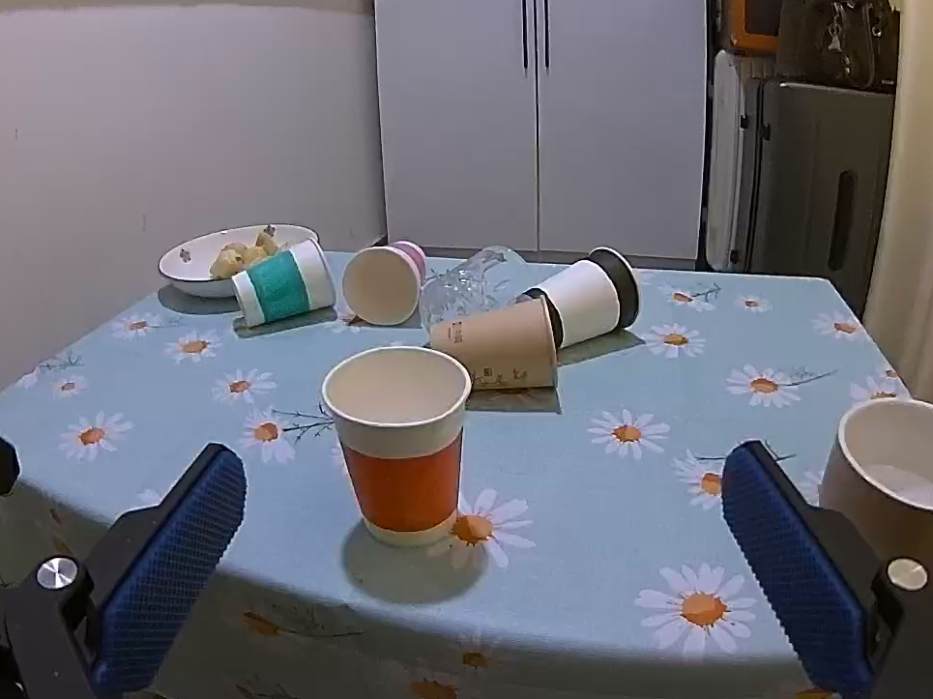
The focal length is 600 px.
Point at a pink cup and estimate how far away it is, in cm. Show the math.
Pixel: (383, 281)
Endpoints: (383, 245), (383, 326)
Size in pixels = 326 - 245 = 81 px
Actual size ≈ 7.8 cm
Depth = focal length × actual size / size in pixels = 600 × 7.8 / 81 = 57.8 cm
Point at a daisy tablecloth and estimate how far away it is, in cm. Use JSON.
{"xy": [642, 574], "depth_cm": 27.4}
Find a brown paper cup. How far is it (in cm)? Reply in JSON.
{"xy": [499, 354], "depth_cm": 42.1}
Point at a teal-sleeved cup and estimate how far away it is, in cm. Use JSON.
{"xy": [284, 286], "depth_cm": 55.3}
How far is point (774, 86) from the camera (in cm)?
110.9
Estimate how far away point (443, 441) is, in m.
0.273
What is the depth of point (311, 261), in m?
0.564
